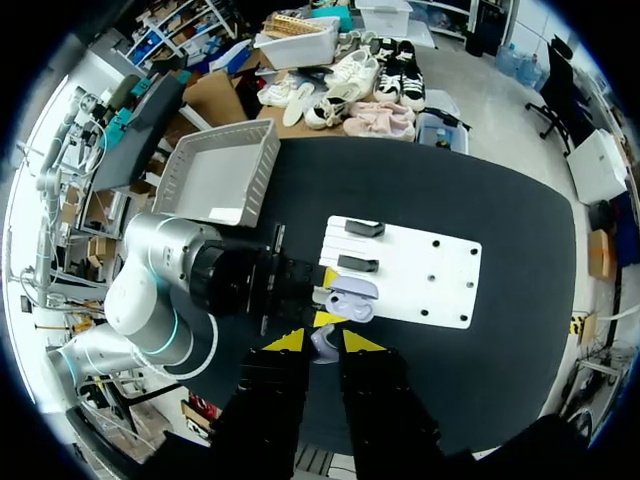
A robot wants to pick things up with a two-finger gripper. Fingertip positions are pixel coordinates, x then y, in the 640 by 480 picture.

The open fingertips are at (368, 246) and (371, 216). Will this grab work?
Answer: Yes

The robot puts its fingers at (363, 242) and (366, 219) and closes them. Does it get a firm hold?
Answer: Yes

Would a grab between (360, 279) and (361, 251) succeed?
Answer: Yes

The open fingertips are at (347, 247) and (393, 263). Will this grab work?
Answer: No

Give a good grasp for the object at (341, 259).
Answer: [[356, 276], [360, 252]]

